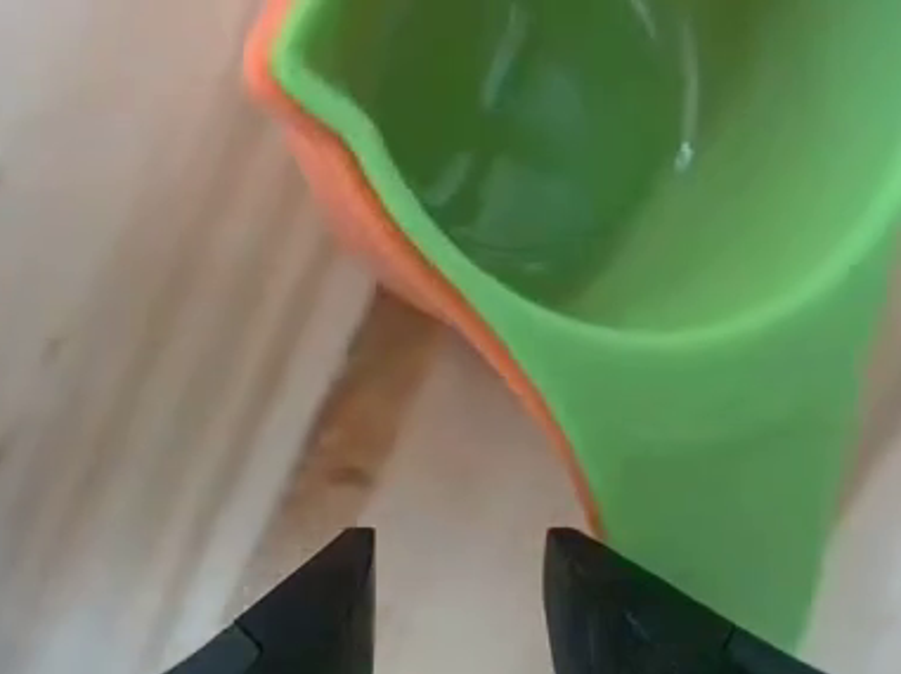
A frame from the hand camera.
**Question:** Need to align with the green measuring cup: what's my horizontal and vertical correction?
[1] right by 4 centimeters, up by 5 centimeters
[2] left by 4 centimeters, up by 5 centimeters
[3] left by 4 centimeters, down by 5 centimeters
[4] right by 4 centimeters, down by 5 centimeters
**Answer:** 1

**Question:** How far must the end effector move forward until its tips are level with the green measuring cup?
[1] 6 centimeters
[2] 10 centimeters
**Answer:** 1

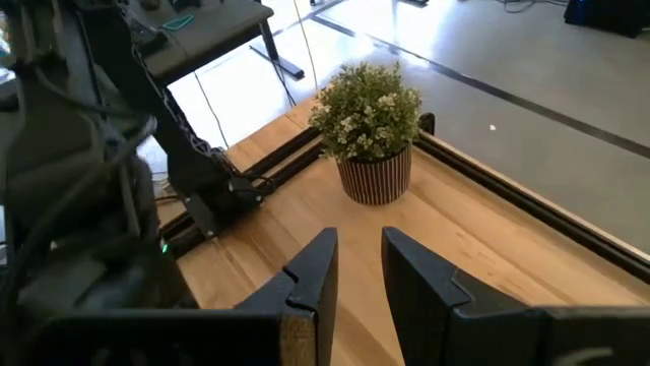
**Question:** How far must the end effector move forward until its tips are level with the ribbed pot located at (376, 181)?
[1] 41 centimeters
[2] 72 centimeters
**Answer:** 1

